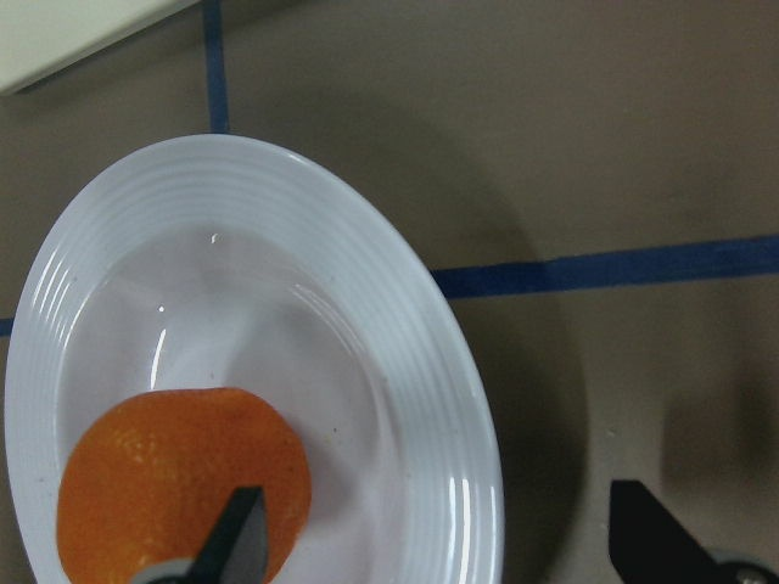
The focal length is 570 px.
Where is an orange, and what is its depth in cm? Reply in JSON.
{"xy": [150, 479], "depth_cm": 15.5}
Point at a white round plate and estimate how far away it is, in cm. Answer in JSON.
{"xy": [214, 260], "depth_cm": 20.5}
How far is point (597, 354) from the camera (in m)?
0.16
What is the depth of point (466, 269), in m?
0.18
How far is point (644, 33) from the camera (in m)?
0.16
